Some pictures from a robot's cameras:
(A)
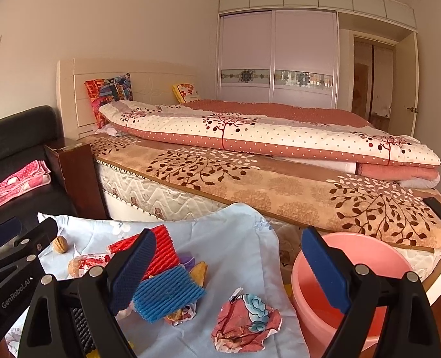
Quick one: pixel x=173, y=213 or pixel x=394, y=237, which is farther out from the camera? Seen from the camera, of pixel x=394, y=237 and pixel x=173, y=213 the further one is pixel x=173, y=213.
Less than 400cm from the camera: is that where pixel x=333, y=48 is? yes
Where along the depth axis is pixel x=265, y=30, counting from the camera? Seen from the camera, pixel x=265, y=30 lies at a depth of 218.5cm.
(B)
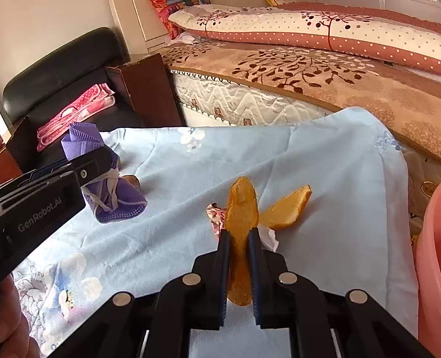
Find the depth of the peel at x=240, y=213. Measured from the camera, the peel at x=240, y=213 is 13.2cm away.
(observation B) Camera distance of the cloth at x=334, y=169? From the lens, the cloth at x=334, y=169 is about 24.4cm away.
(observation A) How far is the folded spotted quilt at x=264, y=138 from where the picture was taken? The folded spotted quilt at x=264, y=138 sits 67.6cm from the camera.
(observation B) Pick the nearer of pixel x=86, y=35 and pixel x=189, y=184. The nearer to the camera, of pixel x=86, y=35 and pixel x=189, y=184, is pixel x=189, y=184.
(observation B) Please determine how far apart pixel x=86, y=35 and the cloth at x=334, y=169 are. The estimated distance from the cloth at x=334, y=169 to pixel x=86, y=35 is 145.6cm.
